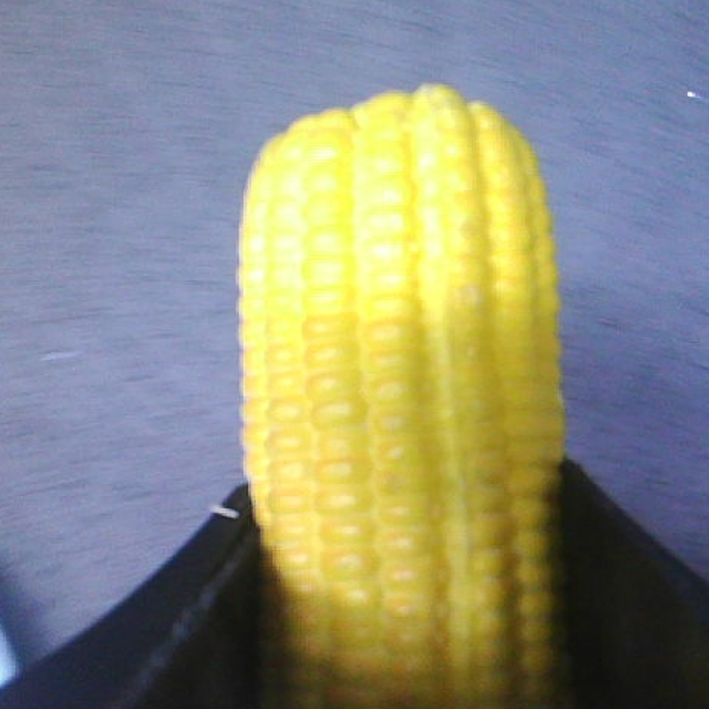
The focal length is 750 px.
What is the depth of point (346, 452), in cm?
9.7
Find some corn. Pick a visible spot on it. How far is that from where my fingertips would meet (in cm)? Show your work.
Where the fingertips would meet: pixel (420, 538), depth ≈ 11.7 cm
Corn: pixel (400, 302), depth ≈ 9.9 cm
Ahead = object depth - fingertip depth = 9.9 - 11.7 = -1.8 cm
Right of the fingertips ≈ -0.3 cm
Down from the fingertips ≈ -3.6 cm
Distance = √(ahead² + right² + down²) = √((-1.8)² + (-0.3)² + (-3.6)²) = 4.0 cm
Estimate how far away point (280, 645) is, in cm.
9.8
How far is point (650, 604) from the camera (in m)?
0.079
